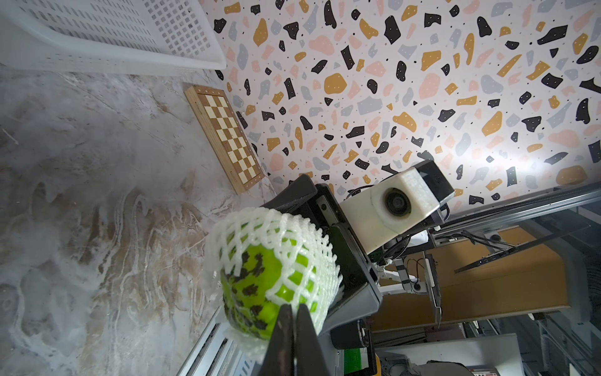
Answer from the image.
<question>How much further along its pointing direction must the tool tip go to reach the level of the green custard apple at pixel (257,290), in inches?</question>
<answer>0.4 in.</answer>
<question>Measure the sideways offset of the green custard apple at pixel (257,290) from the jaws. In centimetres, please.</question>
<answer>Left 2.0 cm.</answer>
